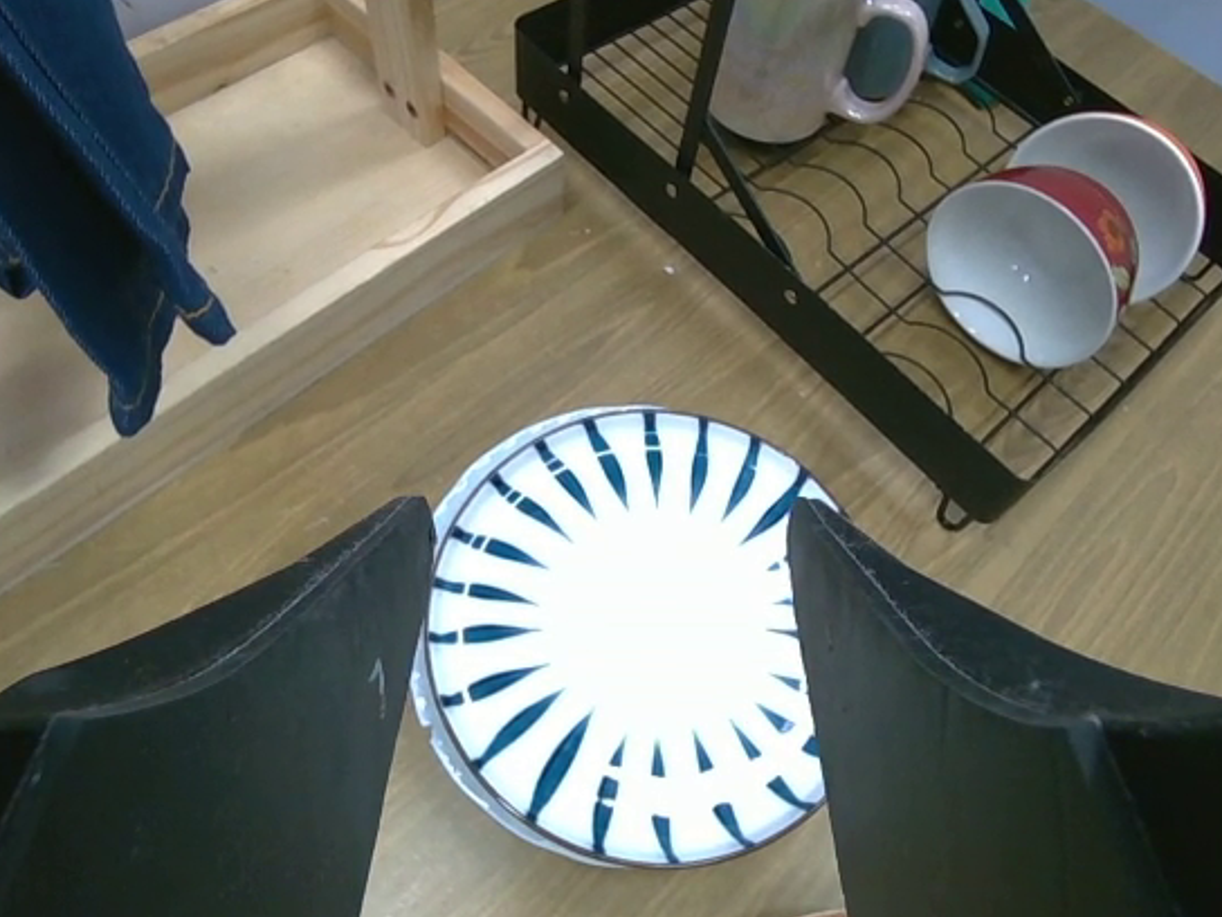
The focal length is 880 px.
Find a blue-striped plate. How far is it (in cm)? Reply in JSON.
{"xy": [630, 634], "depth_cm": 39.0}
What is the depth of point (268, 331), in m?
0.43
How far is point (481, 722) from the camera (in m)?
0.36
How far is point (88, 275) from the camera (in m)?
0.25
